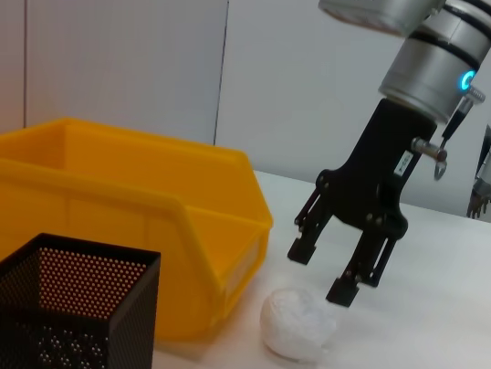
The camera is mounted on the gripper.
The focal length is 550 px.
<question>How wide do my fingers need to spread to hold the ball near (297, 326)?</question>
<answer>0.055 metres</answer>
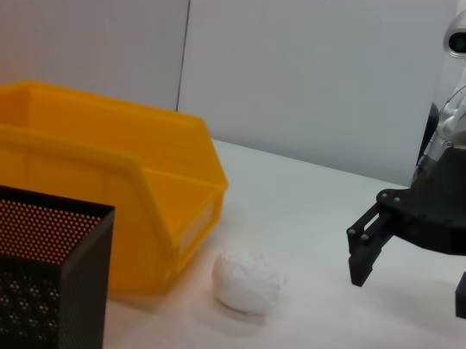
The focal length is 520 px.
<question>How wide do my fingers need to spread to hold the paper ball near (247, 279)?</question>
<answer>0.057 metres</answer>
